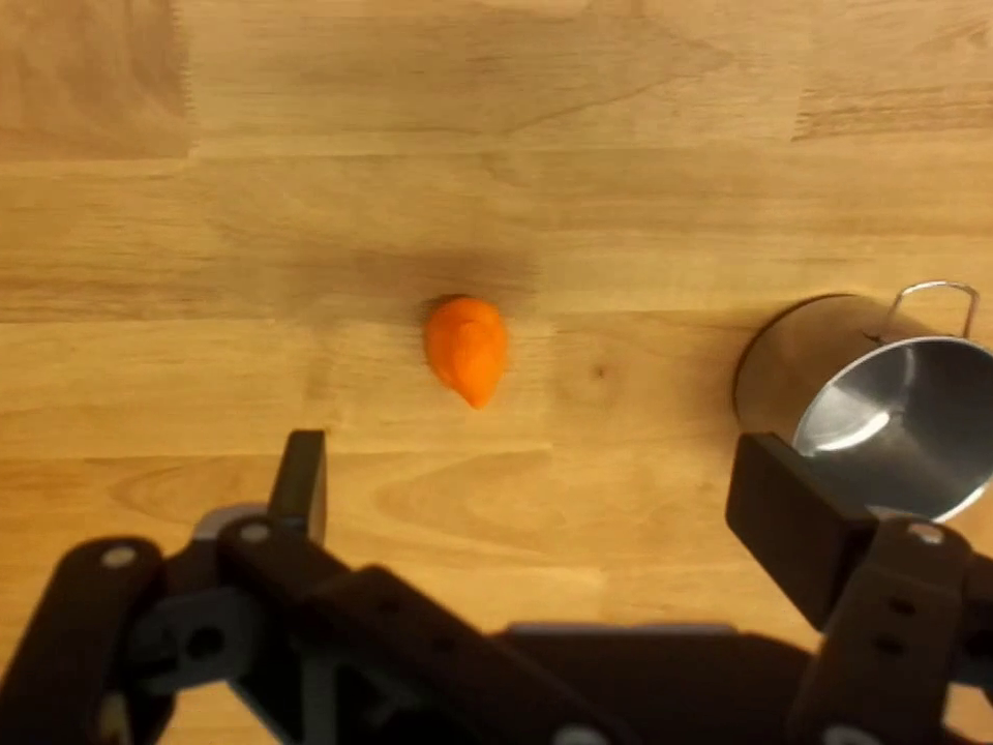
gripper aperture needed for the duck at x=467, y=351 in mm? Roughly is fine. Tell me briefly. Maybe 40mm.
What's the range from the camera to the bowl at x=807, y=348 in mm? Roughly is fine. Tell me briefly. I'd say 335mm.
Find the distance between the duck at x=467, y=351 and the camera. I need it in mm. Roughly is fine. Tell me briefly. Looks like 338mm.
